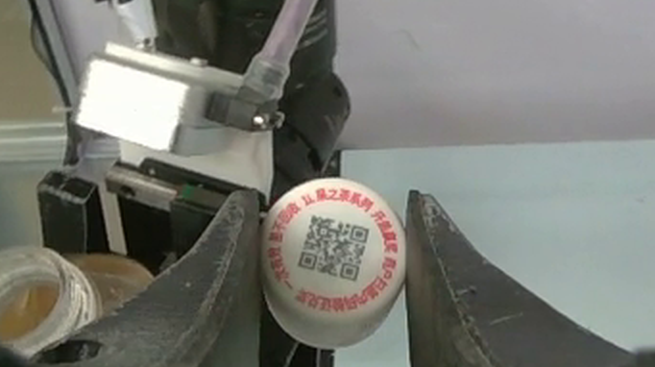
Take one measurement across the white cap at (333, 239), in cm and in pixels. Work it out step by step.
True size: about 2.9 cm
Edges: (333, 179), (333, 346)
Size in pixels = 346 - 179 = 167 px
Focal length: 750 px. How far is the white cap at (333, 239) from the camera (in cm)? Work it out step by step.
Depth = focal length * true size / size in pixels = 750 * 2.9 / 167 = 13.0 cm
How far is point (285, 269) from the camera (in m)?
0.127
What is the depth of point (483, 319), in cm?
8.4
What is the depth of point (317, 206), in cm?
13.3
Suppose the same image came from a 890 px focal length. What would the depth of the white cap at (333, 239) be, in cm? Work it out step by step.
Depth = focal length * true size / size in pixels = 890 * 2.9 / 167 = 15.5 cm
